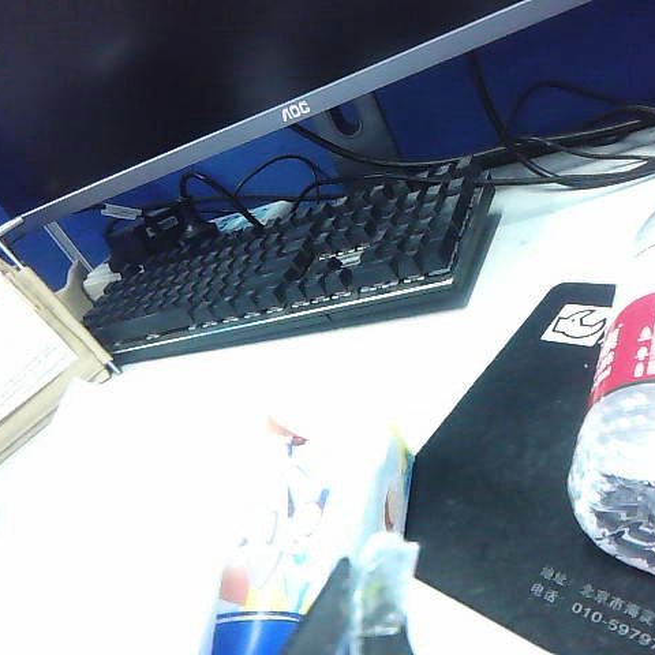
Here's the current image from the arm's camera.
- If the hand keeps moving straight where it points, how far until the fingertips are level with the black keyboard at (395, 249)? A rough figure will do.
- 32 cm.
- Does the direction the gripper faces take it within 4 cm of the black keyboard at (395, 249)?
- No.
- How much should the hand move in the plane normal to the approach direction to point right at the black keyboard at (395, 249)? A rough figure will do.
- Left by 1 cm; down by 9 cm.
